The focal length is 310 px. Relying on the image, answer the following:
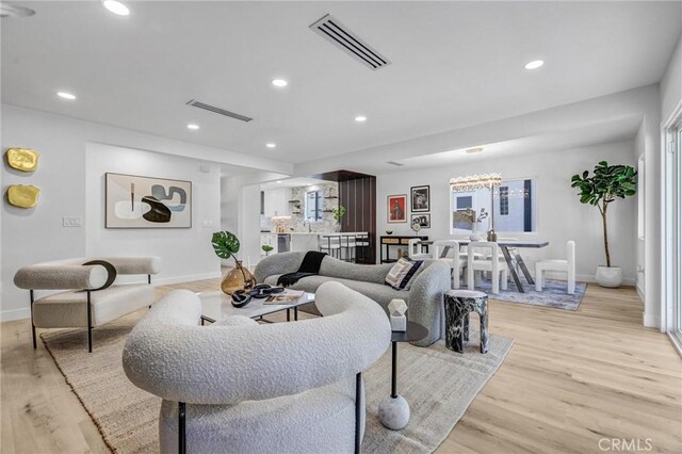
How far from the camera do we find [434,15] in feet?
6.74

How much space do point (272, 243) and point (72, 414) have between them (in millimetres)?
7630

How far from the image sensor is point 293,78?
293cm

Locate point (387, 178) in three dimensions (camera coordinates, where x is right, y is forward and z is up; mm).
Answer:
(1190, 7836, 1245)

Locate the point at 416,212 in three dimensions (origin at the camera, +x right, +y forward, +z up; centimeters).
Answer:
(181, 737, 35)

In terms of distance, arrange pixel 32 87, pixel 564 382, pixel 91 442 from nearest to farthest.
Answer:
pixel 91 442, pixel 564 382, pixel 32 87

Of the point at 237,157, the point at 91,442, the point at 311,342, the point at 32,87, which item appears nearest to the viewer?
the point at 311,342

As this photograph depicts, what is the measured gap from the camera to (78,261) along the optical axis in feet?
10.1

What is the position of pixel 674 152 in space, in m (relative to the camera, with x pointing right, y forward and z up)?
(3.08, 2.83, 0.69)

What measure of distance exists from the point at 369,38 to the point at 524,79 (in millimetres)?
1694

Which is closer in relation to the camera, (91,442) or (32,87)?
(91,442)

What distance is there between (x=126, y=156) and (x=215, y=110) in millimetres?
2373

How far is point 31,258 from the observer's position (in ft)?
12.0

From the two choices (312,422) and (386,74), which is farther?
(386,74)

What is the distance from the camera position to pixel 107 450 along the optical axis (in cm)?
144

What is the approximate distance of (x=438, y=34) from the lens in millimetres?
2260

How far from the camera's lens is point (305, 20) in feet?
6.93

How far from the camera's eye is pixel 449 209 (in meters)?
6.86

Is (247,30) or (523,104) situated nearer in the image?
(247,30)

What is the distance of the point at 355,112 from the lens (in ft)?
12.5

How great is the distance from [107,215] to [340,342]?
5.47 m

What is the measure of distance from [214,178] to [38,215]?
284 cm

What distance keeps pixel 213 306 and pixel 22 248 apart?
303 centimetres
